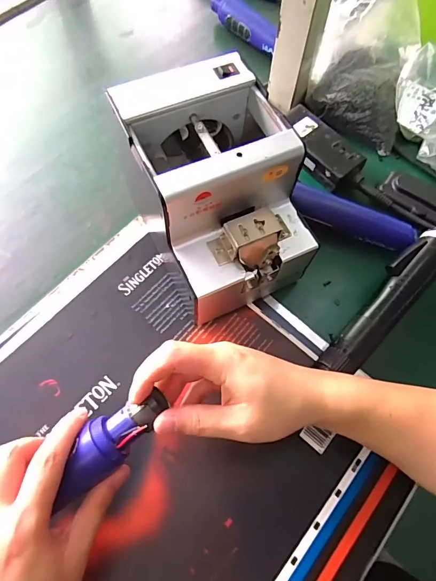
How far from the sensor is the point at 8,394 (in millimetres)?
352

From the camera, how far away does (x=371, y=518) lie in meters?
0.326

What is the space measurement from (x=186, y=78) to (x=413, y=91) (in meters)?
0.284

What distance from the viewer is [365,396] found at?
30.1cm

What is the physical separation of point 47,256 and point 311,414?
0.326 metres

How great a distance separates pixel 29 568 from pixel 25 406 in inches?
5.87

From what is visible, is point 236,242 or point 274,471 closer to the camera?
point 236,242

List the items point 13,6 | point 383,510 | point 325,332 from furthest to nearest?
point 13,6 > point 325,332 > point 383,510

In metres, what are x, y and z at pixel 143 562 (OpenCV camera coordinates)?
(-0.061, 0.221, 0.309)

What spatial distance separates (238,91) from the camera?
335 mm

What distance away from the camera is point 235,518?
32.6 centimetres

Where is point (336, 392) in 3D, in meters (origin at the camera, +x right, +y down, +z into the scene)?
(0.093, 0.080, 0.296)

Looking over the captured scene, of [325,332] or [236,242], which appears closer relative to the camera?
[236,242]

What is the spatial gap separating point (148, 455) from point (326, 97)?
1.514 feet

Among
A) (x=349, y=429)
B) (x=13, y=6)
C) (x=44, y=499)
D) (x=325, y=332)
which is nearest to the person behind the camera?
(x=44, y=499)

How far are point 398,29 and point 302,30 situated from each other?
0.181m

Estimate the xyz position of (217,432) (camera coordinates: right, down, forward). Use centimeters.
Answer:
(0.0, 10.2, 27.3)

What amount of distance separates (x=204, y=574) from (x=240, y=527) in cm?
4.4

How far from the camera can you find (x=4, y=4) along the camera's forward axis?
59.0 centimetres

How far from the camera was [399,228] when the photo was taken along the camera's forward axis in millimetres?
407

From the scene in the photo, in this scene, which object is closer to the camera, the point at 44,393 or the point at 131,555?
the point at 131,555

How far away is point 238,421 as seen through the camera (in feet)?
0.895

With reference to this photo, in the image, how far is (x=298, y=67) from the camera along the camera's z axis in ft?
1.475
